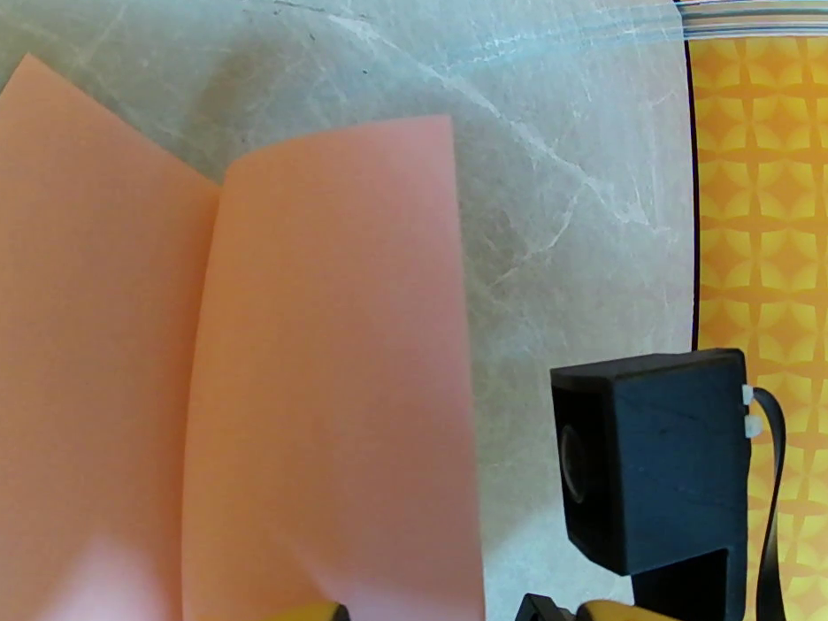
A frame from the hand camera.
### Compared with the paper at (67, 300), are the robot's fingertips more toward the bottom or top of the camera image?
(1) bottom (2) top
1

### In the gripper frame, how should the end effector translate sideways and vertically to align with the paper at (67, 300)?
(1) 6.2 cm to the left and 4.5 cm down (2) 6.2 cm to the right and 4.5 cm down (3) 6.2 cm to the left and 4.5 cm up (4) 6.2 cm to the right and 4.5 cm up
3

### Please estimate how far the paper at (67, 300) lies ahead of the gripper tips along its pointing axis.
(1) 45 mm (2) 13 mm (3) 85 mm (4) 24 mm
4

